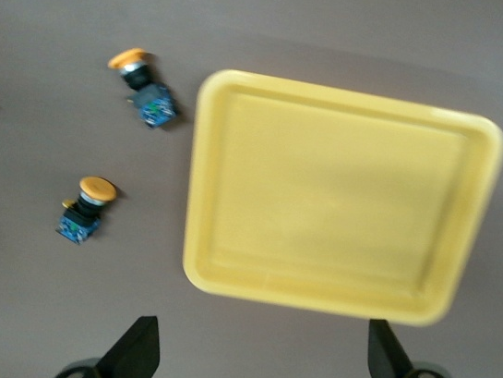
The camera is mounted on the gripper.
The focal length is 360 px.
Of the two upright gridlines in a rule-of-thirds overlay, which one, left or right, is closer to the yellow tray at pixel (339, 201)?
right
Where should a robot be, right or left of the yellow button at pixel (97, 187), to push it away from the side edge of the picture it's nearest?
left
